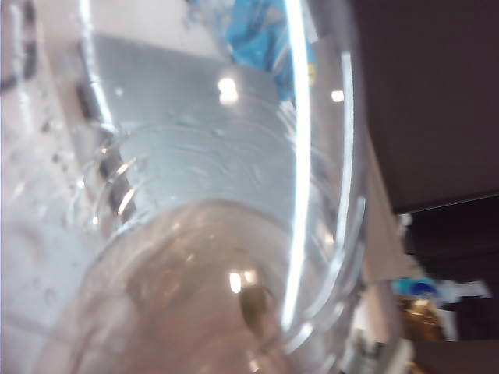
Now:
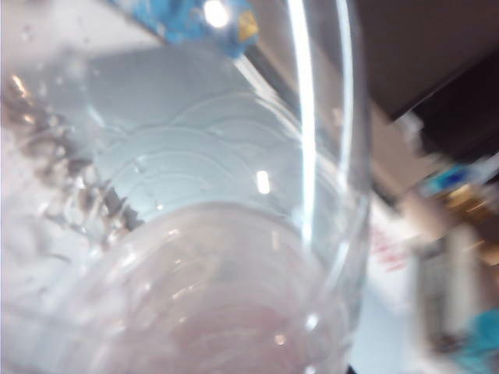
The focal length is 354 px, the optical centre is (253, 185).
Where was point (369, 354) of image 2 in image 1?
out of view
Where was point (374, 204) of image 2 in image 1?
hidden
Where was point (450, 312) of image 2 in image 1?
out of view
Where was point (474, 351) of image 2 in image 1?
out of view
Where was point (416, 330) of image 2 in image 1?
out of view
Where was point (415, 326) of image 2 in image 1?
out of view
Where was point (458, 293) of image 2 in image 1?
out of view
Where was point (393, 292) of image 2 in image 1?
out of view
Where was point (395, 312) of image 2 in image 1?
out of view
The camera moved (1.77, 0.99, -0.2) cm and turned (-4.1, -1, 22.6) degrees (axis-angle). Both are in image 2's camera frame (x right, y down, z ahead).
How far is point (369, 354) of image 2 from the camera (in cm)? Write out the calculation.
In image 1: out of view, so can't triangulate
Depth ≈ 26.3 cm
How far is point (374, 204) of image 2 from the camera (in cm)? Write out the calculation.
In image 1: hidden, so can't triangulate
Depth ≈ 48.4 cm
